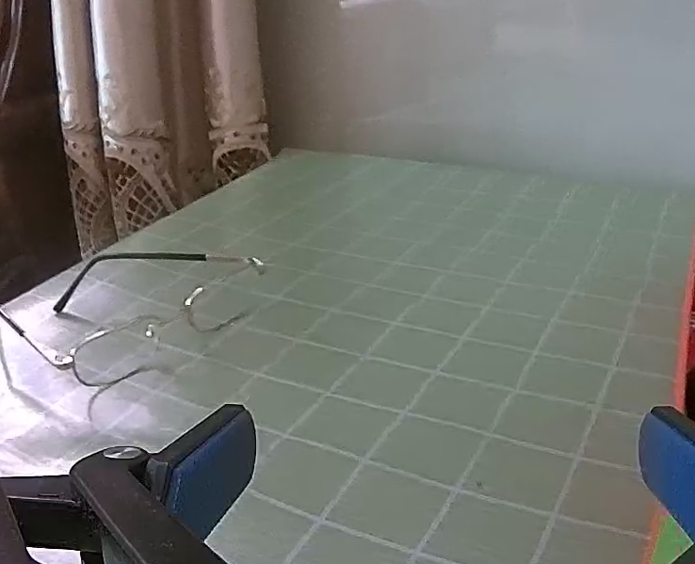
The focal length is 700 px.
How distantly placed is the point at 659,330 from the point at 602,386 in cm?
6.3

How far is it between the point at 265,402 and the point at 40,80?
0.593 meters

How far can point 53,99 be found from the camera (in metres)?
0.706

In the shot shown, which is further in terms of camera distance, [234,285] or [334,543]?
[234,285]

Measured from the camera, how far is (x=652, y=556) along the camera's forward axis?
0.194m

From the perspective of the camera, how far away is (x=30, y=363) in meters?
0.347

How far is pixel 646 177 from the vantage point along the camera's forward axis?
0.556 m

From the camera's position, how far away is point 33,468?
272 millimetres

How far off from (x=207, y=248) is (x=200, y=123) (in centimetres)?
26.9

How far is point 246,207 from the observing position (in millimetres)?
538

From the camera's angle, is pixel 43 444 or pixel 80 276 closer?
pixel 43 444

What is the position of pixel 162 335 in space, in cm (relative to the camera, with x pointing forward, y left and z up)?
(36.7, 9.9, -2.9)

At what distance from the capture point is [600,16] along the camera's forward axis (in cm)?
52.5

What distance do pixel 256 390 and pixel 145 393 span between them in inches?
2.13

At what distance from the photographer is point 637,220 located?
46.6 centimetres

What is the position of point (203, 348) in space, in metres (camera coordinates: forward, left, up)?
(0.353, 0.073, -0.034)

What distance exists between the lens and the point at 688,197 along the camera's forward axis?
0.500 m

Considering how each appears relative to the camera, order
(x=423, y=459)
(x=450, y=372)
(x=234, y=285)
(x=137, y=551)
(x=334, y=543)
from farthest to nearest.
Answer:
(x=234, y=285), (x=450, y=372), (x=423, y=459), (x=334, y=543), (x=137, y=551)

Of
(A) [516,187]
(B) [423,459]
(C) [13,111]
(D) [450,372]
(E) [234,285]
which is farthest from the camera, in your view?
(C) [13,111]

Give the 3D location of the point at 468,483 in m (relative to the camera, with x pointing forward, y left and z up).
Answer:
(0.252, -0.043, -0.075)

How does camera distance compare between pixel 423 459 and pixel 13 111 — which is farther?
pixel 13 111

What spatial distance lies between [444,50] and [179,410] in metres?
0.434

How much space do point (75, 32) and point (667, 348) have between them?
1.913ft
